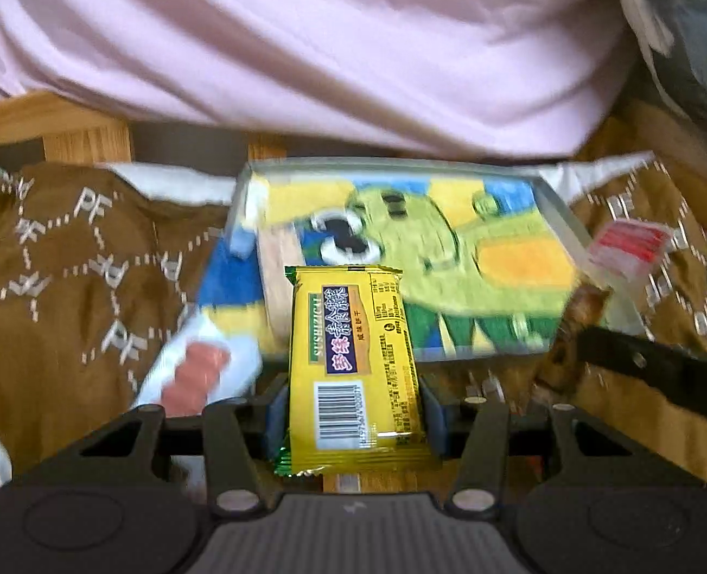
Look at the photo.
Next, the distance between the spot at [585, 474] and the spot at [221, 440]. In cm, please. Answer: 7.5 cm.
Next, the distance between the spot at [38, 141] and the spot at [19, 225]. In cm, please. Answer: 16.6 cm.
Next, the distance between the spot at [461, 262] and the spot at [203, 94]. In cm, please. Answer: 31.0 cm.
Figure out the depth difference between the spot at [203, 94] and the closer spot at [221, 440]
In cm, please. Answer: 27.7 cm.
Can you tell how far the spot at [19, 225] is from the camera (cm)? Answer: 26.8 cm.
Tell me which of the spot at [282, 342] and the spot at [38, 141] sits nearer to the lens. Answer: The spot at [282, 342].
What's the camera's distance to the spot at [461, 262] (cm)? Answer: 37.3 cm.
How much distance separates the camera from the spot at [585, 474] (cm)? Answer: 6.0 cm.
